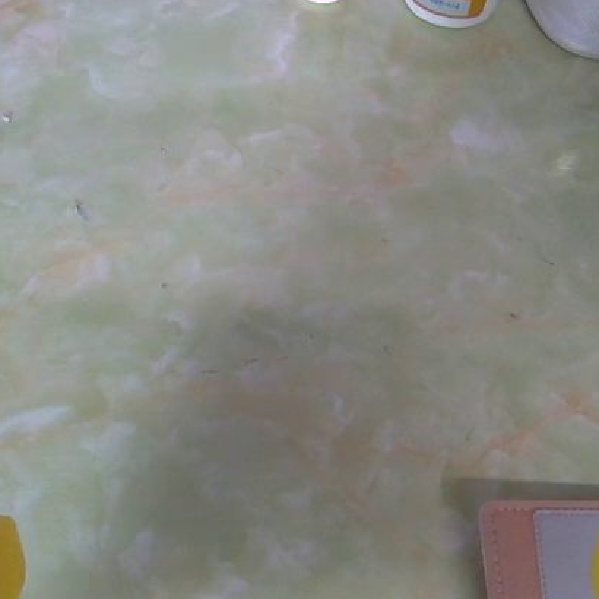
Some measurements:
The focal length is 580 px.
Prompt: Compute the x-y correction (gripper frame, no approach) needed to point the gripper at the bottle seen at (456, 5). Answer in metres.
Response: 0.068 m right and 0.076 m up

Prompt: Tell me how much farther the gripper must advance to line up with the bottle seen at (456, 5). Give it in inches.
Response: 9.6 in

